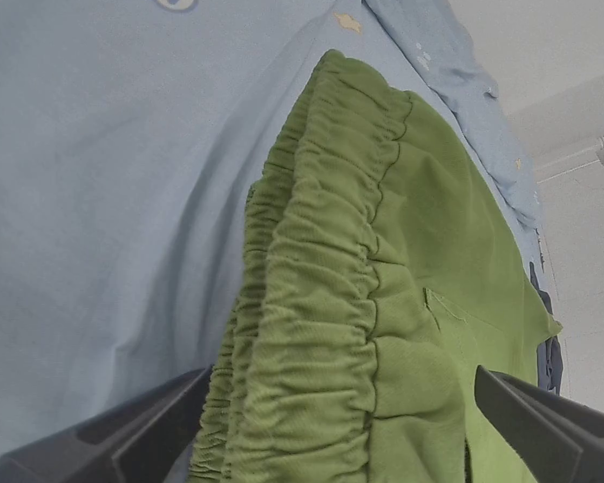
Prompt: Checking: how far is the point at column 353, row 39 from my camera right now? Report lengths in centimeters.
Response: 22.3cm

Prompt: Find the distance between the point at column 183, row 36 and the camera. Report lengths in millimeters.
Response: 105mm

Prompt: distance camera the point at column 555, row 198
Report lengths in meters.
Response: 0.847m

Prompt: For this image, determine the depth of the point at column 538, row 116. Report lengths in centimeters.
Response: 110.2cm

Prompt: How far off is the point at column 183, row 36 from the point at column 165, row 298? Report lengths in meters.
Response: 0.110m

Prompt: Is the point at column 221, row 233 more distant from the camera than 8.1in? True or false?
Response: false

